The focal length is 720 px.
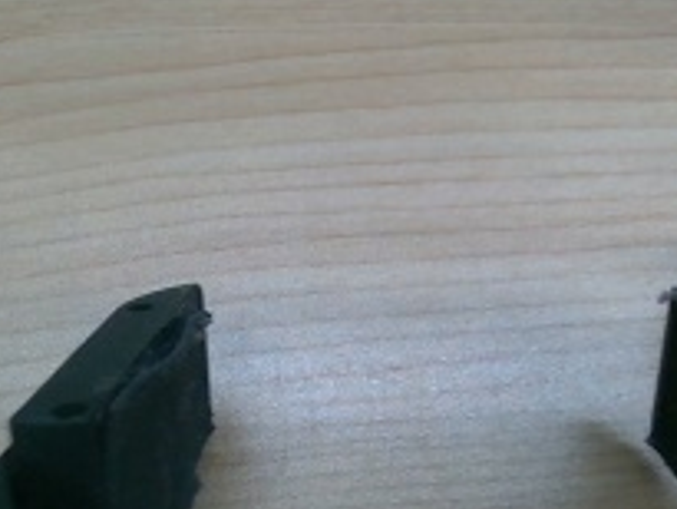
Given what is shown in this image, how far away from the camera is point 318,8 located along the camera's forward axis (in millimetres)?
159

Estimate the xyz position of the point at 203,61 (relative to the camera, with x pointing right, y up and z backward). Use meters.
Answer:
(-0.027, 0.039, -0.149)

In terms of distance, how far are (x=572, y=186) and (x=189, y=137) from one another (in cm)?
7.2

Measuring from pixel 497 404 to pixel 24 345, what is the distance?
0.074m

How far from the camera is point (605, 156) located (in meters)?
0.137

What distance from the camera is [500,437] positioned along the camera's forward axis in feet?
0.347

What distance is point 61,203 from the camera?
12.8 centimetres

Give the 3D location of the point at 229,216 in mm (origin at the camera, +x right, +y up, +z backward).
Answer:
(-19, 7, -127)

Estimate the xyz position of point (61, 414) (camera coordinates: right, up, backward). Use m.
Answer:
(-0.025, -0.015, -0.066)

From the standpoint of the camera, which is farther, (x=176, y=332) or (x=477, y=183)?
(x=477, y=183)

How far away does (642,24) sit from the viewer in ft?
0.521

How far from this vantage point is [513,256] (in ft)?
0.406

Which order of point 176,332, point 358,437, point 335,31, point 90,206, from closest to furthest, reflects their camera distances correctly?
point 176,332
point 358,437
point 90,206
point 335,31

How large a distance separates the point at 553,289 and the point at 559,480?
3.3 centimetres

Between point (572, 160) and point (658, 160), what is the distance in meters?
0.017

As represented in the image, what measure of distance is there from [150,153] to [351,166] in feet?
0.122

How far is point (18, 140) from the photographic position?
0.446ft

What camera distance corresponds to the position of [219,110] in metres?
0.141

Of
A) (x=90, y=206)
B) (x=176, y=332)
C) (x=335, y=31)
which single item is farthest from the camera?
(x=335, y=31)

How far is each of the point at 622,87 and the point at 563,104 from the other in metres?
0.014

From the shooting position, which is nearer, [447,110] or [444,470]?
[444,470]

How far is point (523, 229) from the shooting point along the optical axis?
12.7 centimetres
